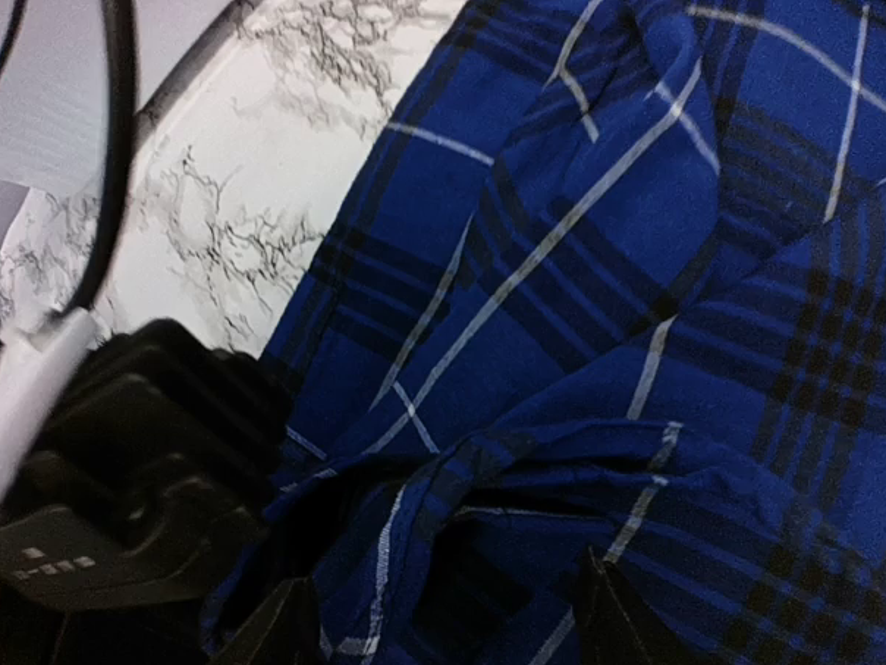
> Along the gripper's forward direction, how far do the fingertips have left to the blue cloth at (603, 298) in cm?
7.5 cm.
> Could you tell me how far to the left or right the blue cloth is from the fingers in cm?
Right: 5.1 cm.
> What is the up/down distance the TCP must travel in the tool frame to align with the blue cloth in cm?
Up: 3.7 cm.
